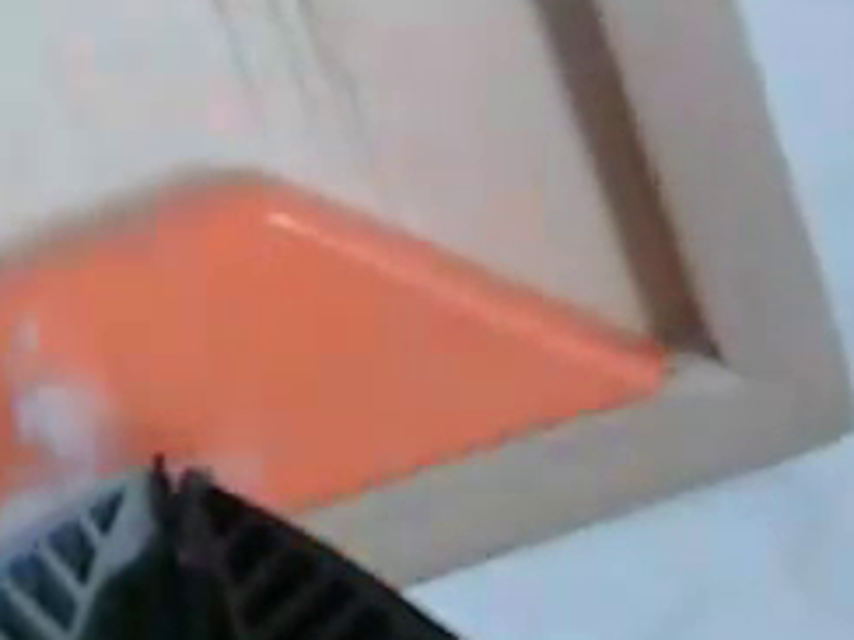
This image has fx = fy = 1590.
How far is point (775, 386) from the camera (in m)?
0.115
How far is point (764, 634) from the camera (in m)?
0.129
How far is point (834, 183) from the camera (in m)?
0.117
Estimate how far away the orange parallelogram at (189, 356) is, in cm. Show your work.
Real span ≈ 2.1 cm
Edge pixels: (184, 185), (193, 464)
Span in the image = √((193 - 184)² + (464 - 185)²) = 279 px
Depth = focal length × real span / span in the image = 1590 × 2.1 / 279 = 12.0 cm
